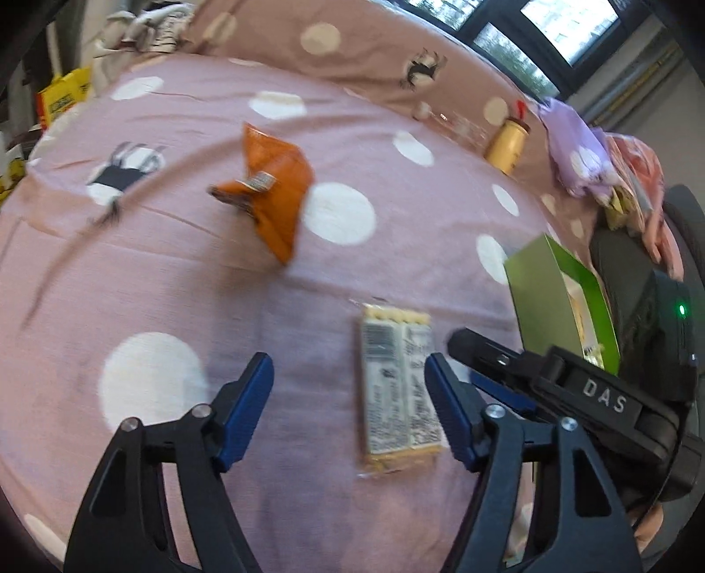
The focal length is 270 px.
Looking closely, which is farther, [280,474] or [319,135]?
[319,135]

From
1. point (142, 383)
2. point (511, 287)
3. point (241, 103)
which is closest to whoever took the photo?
point (142, 383)

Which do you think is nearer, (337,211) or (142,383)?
(142,383)

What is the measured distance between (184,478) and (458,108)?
0.631 metres

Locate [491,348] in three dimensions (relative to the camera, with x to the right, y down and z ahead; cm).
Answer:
(6.8, 3.0, 11.9)

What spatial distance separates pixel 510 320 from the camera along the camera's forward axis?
0.261 metres

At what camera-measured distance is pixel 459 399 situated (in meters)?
0.081

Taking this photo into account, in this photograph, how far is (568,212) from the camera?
61.8 centimetres

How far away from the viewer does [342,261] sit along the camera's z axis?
7.99 inches

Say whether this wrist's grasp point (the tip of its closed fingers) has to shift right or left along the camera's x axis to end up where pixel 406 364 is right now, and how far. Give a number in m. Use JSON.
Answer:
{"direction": "right", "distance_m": 0.035}

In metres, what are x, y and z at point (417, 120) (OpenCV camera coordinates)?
(0.120, -0.313, 0.422)

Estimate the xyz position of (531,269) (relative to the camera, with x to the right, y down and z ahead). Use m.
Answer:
(0.204, -0.022, 0.262)

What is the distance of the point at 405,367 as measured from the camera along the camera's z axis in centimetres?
16.5

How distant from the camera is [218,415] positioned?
71mm

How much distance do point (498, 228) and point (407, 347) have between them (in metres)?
0.272

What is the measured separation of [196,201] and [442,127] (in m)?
0.470

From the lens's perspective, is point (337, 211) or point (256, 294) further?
point (337, 211)

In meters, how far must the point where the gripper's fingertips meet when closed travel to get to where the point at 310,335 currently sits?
0.045

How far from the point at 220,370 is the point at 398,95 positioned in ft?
1.754

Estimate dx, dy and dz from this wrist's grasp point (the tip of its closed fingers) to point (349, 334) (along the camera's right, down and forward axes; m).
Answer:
(-0.002, -0.004, 0.048)

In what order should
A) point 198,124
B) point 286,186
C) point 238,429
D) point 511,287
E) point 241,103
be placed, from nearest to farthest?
point 238,429, point 286,186, point 198,124, point 241,103, point 511,287

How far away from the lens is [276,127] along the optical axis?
239 millimetres

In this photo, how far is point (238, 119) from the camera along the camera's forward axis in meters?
0.223

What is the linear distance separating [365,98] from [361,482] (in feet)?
1.683

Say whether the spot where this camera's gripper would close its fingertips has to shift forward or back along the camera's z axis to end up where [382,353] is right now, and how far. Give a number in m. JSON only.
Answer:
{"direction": "forward", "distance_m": 0.034}

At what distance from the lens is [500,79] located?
0.402 meters

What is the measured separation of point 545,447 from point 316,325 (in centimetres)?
14.4
